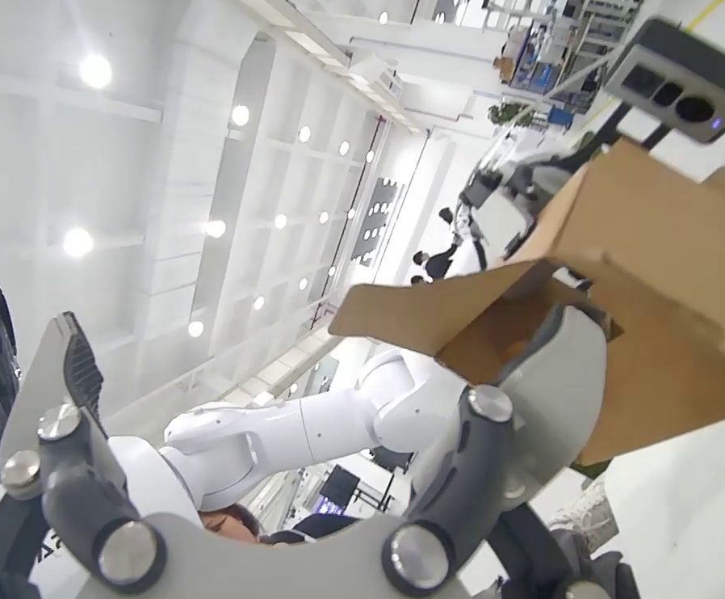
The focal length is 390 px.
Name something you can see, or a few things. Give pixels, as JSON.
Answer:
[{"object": "carton", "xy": [669, 282]}]

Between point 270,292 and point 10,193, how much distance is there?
324.7 cm

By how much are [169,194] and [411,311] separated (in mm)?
3978

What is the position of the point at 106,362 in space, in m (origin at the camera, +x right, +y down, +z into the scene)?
(-2.659, 0.659, 3.674)

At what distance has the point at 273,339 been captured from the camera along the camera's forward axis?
5.735m

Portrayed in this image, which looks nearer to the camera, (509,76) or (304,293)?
(509,76)

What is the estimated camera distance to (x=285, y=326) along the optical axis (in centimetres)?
586.9

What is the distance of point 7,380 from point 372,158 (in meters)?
5.675

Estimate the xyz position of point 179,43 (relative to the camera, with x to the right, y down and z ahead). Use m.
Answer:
(-1.637, -2.348, 3.127)

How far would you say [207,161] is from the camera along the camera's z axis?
12.063 ft

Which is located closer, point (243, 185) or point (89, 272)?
point (89, 272)

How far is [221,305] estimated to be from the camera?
15.117 feet

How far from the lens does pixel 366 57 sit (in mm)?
3830

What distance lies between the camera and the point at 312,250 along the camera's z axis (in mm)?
5606

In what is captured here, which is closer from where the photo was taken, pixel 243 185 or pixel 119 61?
pixel 119 61

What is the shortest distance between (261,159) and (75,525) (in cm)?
461.5

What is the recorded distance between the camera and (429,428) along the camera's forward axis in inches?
19.17

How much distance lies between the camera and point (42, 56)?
7.797 ft
